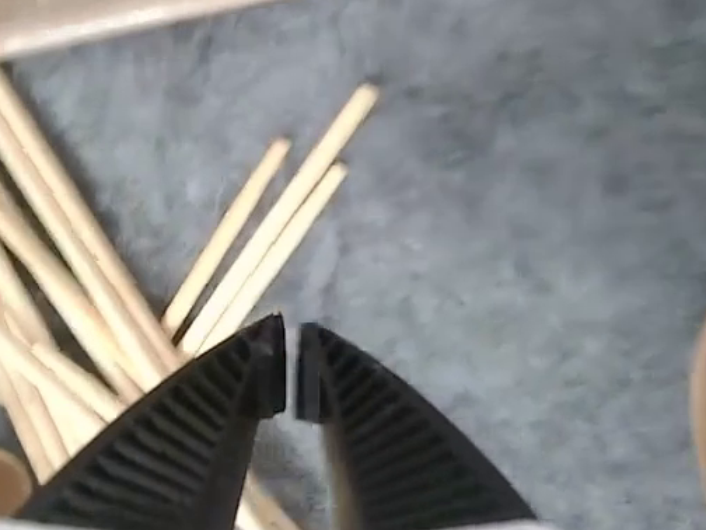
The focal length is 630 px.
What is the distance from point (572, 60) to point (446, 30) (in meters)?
0.033

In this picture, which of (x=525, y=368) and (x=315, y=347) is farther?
(x=525, y=368)

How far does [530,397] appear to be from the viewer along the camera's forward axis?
183 mm

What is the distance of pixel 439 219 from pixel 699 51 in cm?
7.6

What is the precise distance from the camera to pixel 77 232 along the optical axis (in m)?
0.176

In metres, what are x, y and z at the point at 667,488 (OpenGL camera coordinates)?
(0.089, -0.064, -0.186)

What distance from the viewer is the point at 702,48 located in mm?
158

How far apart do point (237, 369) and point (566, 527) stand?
128 mm

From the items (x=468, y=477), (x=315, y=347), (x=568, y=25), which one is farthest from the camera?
(x=568, y=25)

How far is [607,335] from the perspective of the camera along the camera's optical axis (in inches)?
6.96

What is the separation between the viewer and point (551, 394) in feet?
0.597

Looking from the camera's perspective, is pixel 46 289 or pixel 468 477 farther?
pixel 46 289

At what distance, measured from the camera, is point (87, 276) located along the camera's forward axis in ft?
0.582

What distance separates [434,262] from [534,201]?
31 mm

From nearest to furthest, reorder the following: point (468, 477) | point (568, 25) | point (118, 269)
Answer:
point (468, 477) < point (568, 25) < point (118, 269)

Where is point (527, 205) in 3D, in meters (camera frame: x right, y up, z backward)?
(0.047, 0.016, -0.170)

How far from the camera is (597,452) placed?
0.607ft

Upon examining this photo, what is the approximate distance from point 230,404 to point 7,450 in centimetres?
13.6

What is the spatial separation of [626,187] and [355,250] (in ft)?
0.240

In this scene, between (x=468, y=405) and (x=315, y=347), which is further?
(x=468, y=405)

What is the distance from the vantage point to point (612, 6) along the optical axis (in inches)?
6.18

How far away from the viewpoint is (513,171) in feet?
0.551

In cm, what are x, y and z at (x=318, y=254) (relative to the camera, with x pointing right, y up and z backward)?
(-1.0, 0.3, -17.7)
